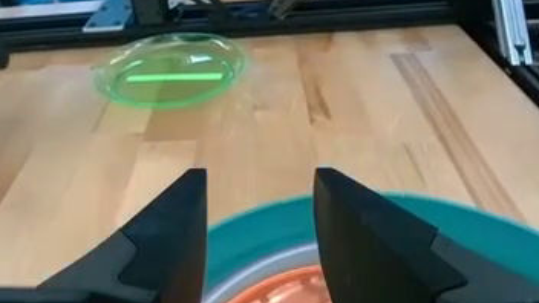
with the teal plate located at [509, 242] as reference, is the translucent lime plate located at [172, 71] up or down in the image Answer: Up
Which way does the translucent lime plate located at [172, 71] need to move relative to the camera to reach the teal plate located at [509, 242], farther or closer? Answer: Closer
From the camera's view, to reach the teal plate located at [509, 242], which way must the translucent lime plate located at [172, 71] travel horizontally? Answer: Right
